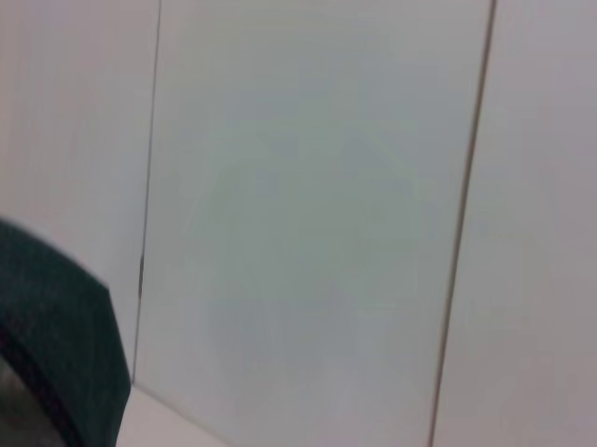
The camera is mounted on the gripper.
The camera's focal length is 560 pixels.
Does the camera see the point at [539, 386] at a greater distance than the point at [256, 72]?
no
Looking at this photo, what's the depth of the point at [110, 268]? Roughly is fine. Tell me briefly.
Looks like 26 in.
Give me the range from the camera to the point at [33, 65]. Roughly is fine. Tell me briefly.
31 in or so.
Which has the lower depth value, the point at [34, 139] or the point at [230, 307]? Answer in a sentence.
The point at [230, 307] is nearer.
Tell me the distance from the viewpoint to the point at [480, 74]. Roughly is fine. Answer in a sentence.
I'd estimate 14 in.
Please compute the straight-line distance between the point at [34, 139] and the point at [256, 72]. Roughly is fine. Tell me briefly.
17 in or so.
